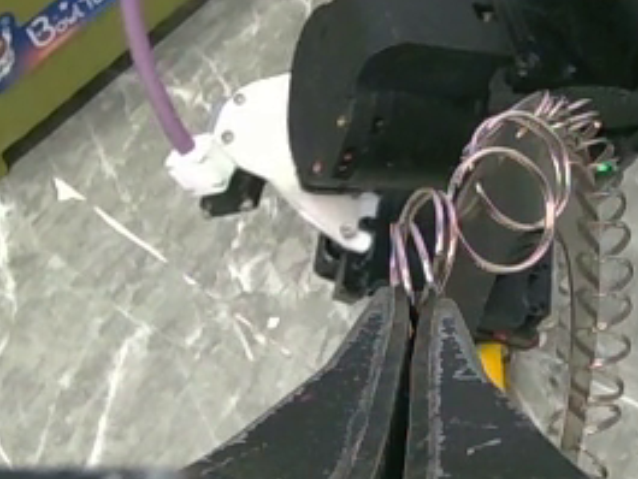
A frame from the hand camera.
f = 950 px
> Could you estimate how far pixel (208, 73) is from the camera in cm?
61.6 cm.
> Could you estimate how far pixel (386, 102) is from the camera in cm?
27.5 cm.
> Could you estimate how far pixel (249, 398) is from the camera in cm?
49.6 cm.
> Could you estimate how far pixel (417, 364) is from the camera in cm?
11.1 cm.
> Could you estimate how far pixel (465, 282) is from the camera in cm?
16.3 cm.
